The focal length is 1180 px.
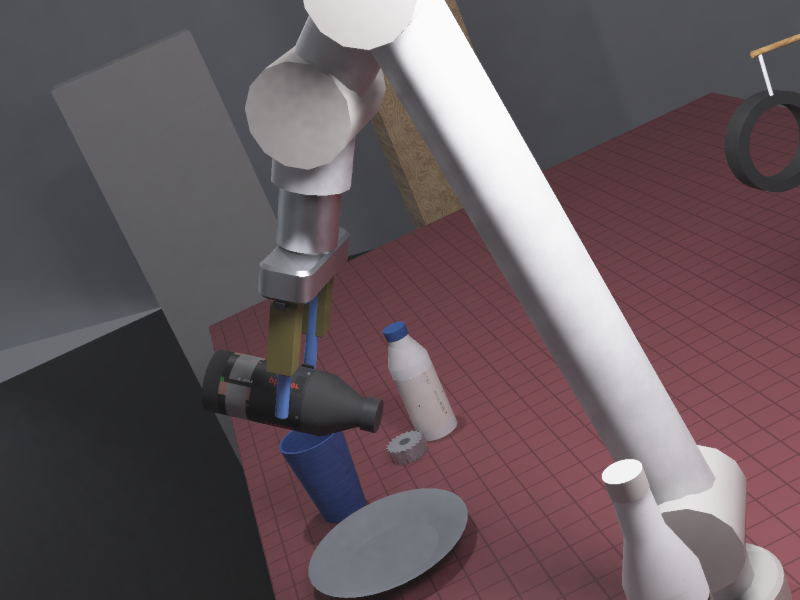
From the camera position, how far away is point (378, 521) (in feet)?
4.498

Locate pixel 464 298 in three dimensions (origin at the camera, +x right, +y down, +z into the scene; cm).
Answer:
(10.6, -0.2, 193.2)

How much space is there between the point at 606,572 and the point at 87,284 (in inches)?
195.84

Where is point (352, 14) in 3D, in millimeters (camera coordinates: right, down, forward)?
(-33, -199, 824)

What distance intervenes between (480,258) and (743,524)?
45.63 inches

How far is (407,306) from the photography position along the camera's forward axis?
200.1 cm

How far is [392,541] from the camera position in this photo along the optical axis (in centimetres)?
133.2

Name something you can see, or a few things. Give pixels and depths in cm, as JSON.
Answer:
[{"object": "bottle", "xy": [418, 384], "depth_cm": 149.4}, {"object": "gear", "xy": [407, 447], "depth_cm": 149.1}]

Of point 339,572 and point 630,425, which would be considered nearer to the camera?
point 630,425

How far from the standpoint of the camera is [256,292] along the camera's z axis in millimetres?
3339

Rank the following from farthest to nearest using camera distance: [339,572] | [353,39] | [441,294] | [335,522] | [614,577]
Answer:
[441,294] → [335,522] → [339,572] → [614,577] → [353,39]

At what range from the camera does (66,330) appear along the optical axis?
19.560 ft

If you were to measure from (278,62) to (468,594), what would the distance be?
0.586 meters

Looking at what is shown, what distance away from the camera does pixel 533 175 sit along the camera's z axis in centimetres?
87.8

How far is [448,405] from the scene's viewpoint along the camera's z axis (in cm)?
152.7

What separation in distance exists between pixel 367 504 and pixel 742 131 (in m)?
0.625

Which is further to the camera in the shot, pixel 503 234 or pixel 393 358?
pixel 393 358

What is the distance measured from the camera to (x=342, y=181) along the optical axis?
0.944 meters
